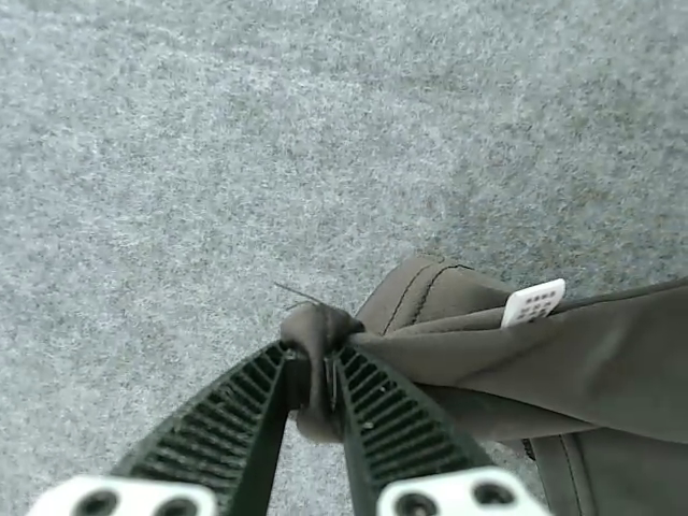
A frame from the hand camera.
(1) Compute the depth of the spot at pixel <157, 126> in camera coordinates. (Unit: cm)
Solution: 20.7 centimetres.
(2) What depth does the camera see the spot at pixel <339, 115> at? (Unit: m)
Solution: 0.195 metres.
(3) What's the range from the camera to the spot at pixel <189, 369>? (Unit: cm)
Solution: 22.1 centimetres.
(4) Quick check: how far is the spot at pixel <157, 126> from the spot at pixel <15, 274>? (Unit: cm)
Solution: 9.8 centimetres.
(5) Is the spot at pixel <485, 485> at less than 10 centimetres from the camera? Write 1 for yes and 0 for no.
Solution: 1
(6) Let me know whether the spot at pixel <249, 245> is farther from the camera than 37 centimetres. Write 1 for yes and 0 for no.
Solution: 0
